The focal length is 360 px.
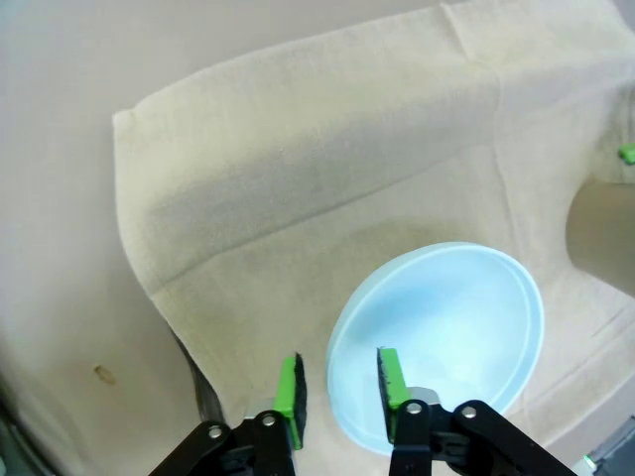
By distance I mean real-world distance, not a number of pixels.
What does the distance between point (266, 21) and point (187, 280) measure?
135 mm

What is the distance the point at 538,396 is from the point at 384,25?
287mm

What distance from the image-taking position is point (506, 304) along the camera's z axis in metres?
0.15

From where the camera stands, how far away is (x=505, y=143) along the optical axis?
7.22 inches

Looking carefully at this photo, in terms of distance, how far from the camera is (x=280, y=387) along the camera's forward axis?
0.11 meters

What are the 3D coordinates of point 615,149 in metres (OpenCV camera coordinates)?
(0.226, -0.072, 0.199)

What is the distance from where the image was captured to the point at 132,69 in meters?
0.15

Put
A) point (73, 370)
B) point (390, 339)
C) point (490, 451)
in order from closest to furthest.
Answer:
point (490, 451), point (390, 339), point (73, 370)

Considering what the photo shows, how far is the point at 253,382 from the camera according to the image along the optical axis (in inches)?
7.28

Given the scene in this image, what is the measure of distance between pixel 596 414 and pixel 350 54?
43.0 cm

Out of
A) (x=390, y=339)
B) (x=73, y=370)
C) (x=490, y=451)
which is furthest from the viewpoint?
(x=73, y=370)

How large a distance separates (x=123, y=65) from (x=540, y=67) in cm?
23.5

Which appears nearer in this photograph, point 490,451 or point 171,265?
point 490,451

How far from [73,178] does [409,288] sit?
179mm

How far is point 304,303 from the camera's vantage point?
0.19m

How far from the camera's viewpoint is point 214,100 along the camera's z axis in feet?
0.54

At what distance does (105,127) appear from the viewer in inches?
6.28

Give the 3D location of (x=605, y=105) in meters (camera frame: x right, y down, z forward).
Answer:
(0.208, -0.100, 0.186)

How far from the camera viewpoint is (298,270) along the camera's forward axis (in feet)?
0.59

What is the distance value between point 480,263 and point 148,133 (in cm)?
16.9

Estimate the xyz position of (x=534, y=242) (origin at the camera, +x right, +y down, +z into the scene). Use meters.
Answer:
(0.140, -0.001, 0.204)

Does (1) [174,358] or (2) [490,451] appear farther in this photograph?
(1) [174,358]
